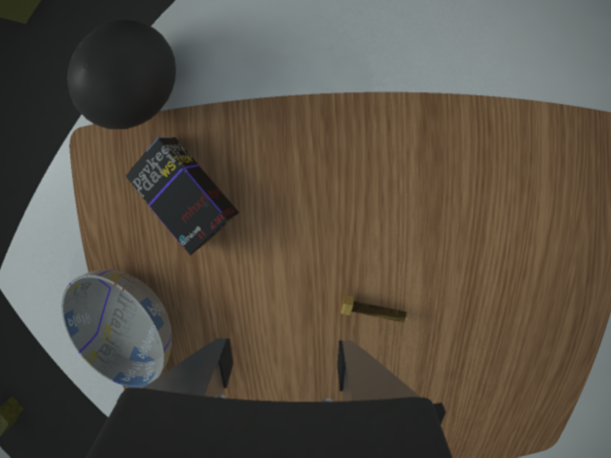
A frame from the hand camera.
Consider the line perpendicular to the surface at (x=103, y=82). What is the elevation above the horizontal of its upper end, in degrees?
66
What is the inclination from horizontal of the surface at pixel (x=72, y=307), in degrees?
81
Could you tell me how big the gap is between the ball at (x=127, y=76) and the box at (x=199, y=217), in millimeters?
12
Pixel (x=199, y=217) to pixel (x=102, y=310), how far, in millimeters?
139
